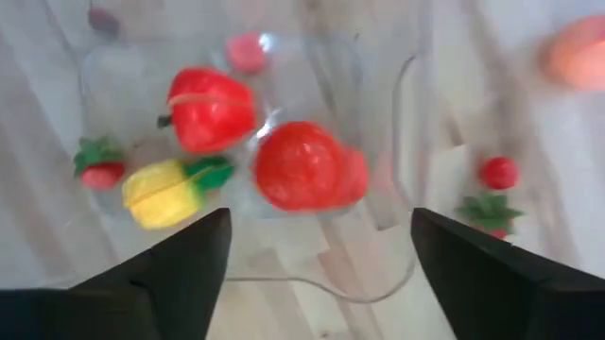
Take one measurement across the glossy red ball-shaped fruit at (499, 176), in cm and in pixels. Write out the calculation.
Real span ≈ 2.4 cm
Edge pixels: (499, 157), (499, 189)
Apparent span = 189 − 157 = 32 px
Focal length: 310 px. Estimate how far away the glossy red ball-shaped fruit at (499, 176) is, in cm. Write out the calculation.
Depth = focal length × real span / apparent span = 310 × 2.4 / 32 = 23.2 cm
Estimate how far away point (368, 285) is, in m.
0.27
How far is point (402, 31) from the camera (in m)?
0.24
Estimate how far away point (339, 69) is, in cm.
24.3
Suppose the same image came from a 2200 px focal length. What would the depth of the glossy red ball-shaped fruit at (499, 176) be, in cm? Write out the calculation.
Depth = focal length × real span / apparent span = 2200 × 2.4 / 32 = 165.0 cm
